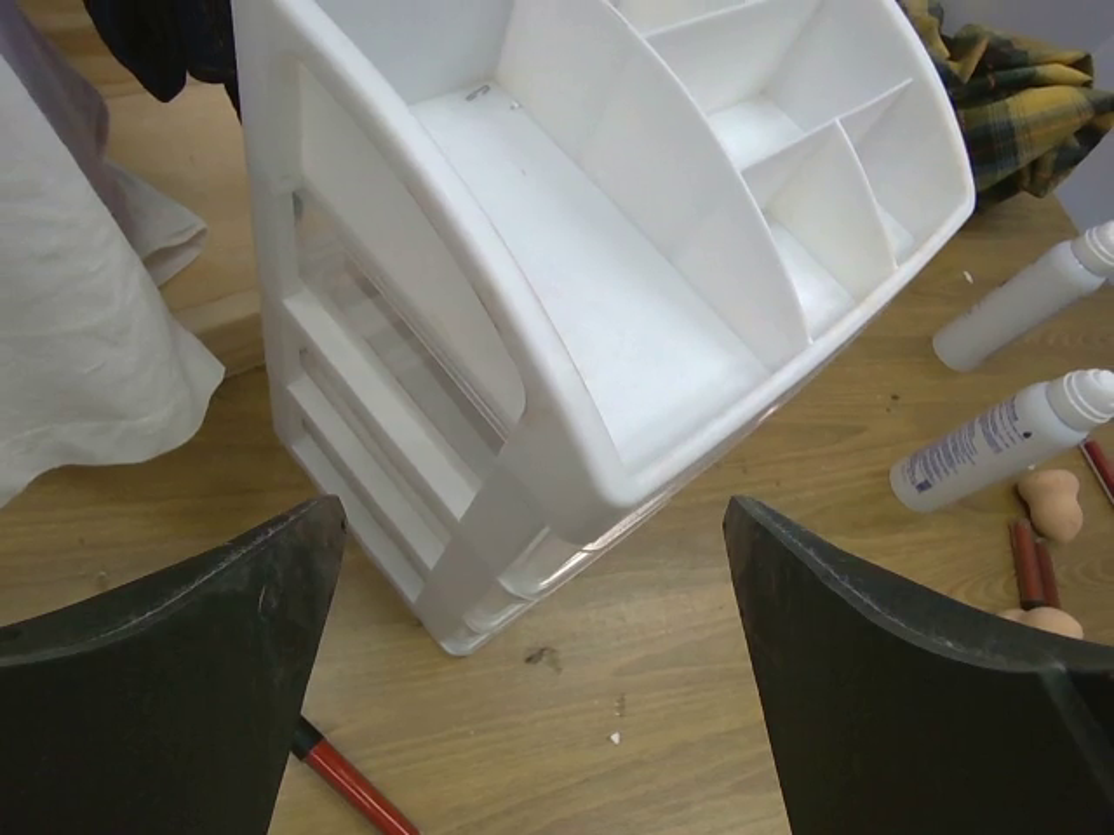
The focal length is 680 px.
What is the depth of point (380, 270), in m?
0.198
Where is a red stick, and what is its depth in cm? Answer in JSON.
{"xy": [310, 747], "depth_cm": 30.8}
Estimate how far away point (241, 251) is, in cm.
42.3
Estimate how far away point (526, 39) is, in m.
0.229
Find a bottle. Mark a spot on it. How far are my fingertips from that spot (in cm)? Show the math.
Where the fingertips would meet: at (532, 512), depth ≈ 14.9 cm
Bottle: at (1046, 418), depth ≈ 39.9 cm
Ahead = object depth - fingertip depth = 39.9 - 14.9 = 25.0 cm
Right of the fingertips ≈ 29.4 cm
Down from the fingertips ≈ -2.3 cm
Straight-line distance = √(ahead² + right² + down²) = √(25.0² + 29.4² + (-2.3)²) = 38.7 cm
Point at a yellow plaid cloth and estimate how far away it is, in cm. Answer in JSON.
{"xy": [1031, 108], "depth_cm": 61.4}
